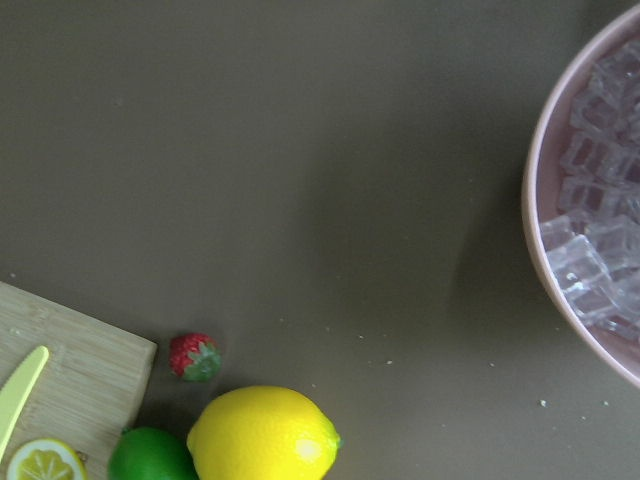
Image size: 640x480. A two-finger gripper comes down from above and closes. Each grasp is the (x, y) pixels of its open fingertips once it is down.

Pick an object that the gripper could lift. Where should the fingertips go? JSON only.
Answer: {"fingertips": [[185, 317], [219, 392]]}

